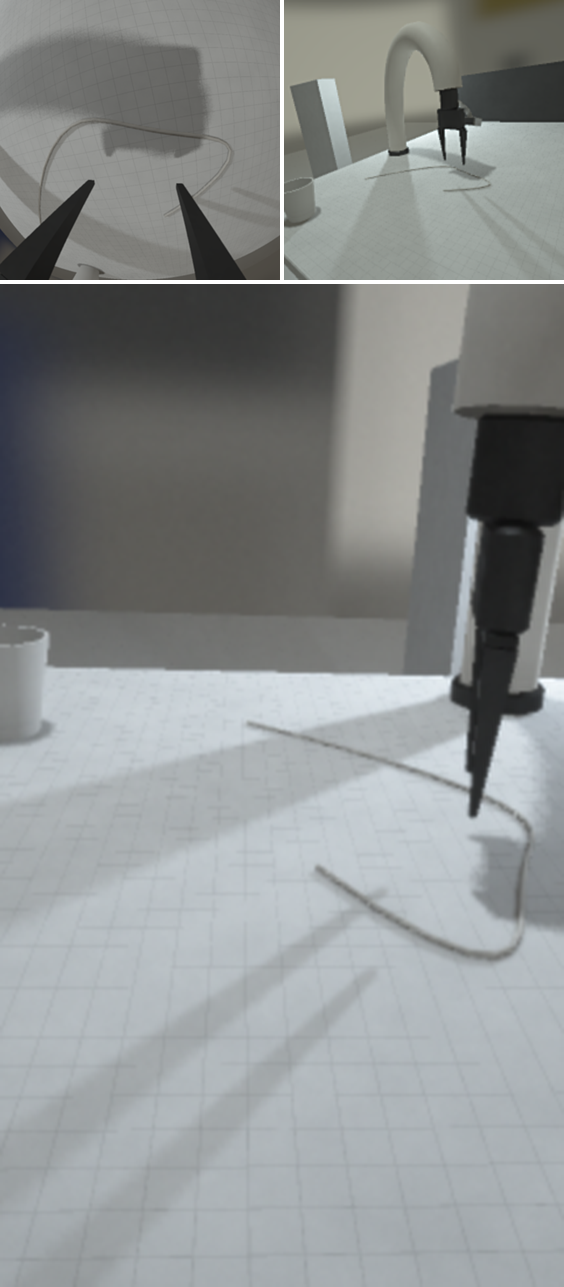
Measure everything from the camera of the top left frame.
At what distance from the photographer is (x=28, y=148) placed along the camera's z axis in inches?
5.99

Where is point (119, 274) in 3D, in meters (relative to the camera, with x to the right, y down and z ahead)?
(-0.062, 0.376, 0.256)

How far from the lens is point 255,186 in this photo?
0.151m

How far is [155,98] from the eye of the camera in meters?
0.127

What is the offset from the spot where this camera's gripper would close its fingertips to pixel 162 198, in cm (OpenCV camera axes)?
(3.3, 3.6, 5.4)

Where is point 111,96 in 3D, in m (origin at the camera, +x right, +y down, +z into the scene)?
(-0.028, -0.042, 0.128)

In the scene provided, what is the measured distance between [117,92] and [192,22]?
4.28 inches

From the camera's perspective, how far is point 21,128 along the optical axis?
144mm

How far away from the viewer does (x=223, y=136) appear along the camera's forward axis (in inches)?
5.25

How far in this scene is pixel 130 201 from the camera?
16.4cm

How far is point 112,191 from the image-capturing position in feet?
0.526

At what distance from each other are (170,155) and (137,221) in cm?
11.1

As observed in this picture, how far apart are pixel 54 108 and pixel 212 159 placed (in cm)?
18.9

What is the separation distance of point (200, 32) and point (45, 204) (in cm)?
32.4

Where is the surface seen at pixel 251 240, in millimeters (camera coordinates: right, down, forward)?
(275, 250, 199)

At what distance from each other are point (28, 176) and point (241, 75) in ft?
1.057

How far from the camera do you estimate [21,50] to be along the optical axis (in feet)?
0.368

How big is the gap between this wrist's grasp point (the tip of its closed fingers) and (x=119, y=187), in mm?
61

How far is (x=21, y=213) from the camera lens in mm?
206

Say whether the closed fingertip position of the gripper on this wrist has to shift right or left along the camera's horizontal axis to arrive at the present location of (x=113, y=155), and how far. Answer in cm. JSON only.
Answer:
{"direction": "left", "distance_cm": 2.3}

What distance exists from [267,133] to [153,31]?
7.26 inches
